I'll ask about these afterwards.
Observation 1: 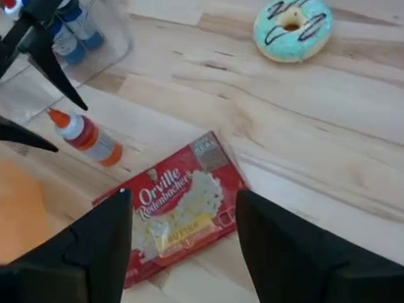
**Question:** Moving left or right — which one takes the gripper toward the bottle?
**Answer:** left

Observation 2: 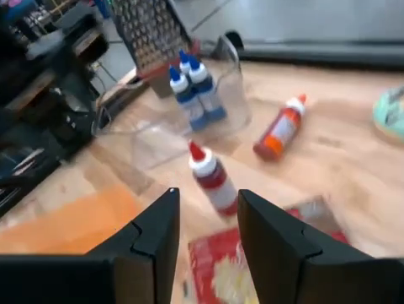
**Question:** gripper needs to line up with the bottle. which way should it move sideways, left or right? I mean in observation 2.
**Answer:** right

